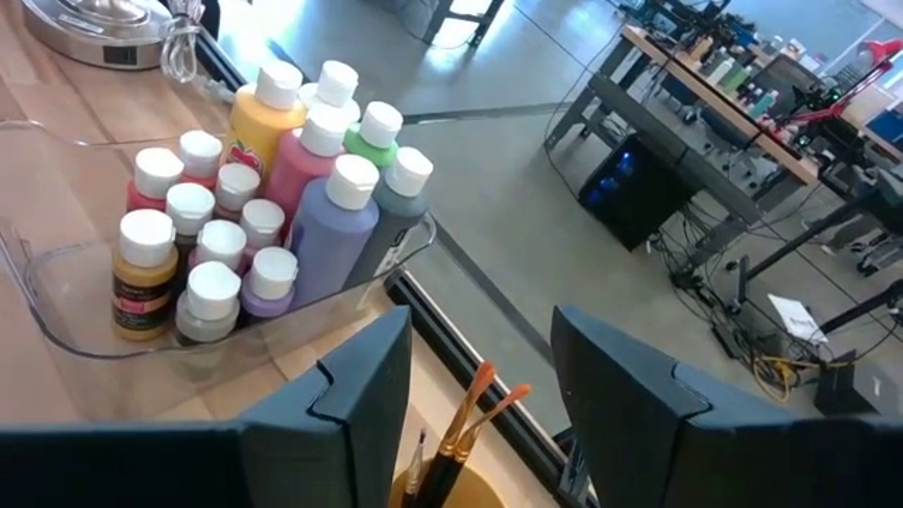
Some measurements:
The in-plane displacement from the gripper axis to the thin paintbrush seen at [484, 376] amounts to 0.007 metres right and 0.086 metres down.
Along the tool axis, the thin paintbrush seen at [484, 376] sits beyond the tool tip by 0.099 metres.
